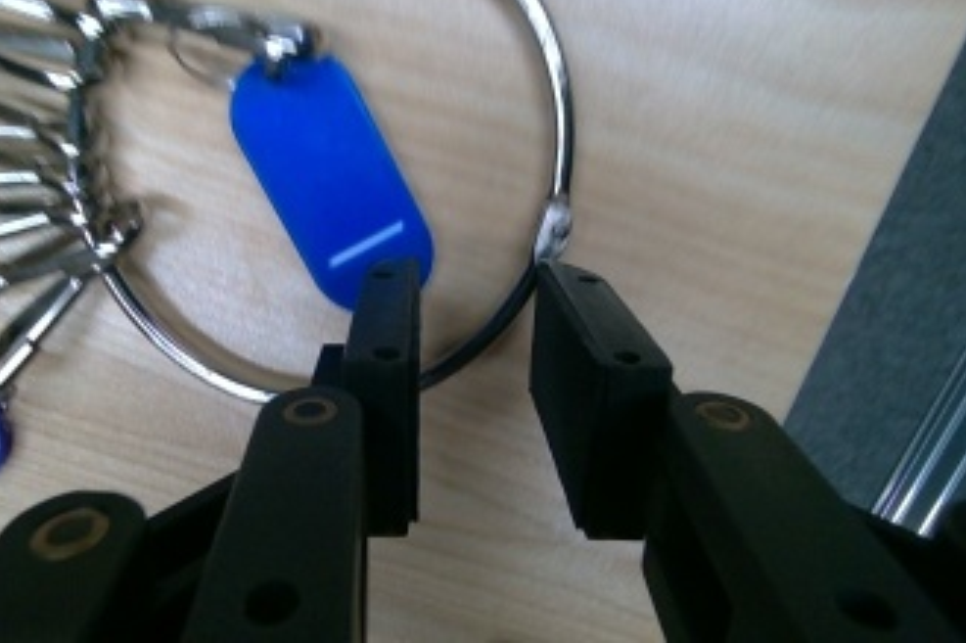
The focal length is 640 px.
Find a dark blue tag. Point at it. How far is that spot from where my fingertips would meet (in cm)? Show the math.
Where the fingertips would meet: pixel (474, 339), depth ≈ 11.2 cm
Dark blue tag: pixel (303, 121), depth ≈ 10.5 cm
Ahead = object depth − fingertip depth = 10.5 − 11.2 = -0.7 cm
Right of the fingertips ≈ -2.9 cm
Down from the fingertips ≈ -3.6 cm
Total distance = √(ahead² + right² + down²) = √((-0.7)² + (-2.9)² + (-3.6)²) = 4.7 cm
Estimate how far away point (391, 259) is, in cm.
11.1
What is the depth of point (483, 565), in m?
0.129
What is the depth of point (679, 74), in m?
0.107
